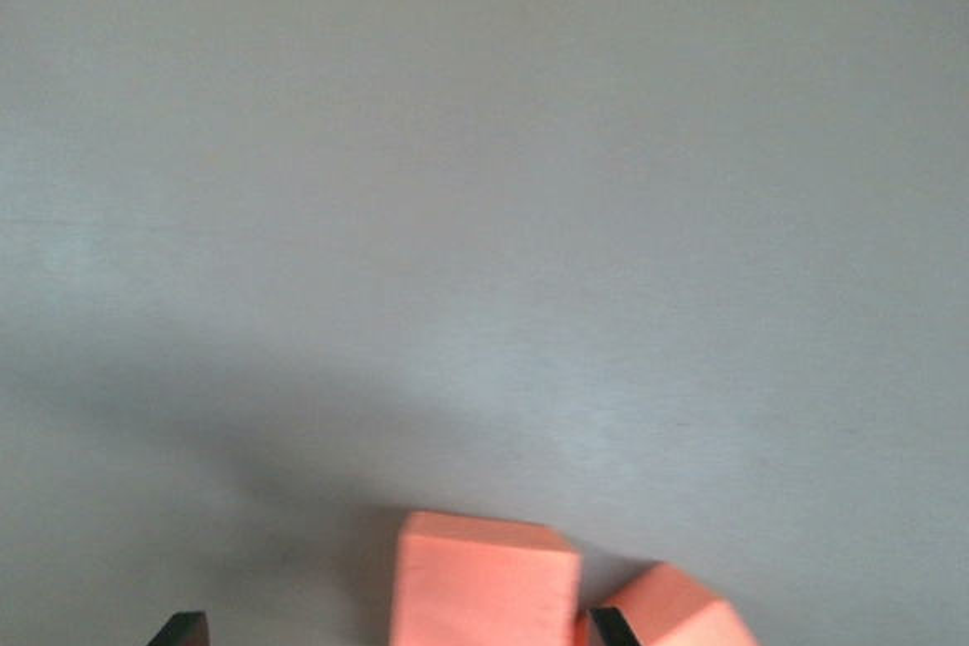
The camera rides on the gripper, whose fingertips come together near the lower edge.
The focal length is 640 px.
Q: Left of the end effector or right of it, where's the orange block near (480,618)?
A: right
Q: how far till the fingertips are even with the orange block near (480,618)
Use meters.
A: 0.054 m
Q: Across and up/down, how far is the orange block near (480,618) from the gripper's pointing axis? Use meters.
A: right 0.024 m and down 0.027 m
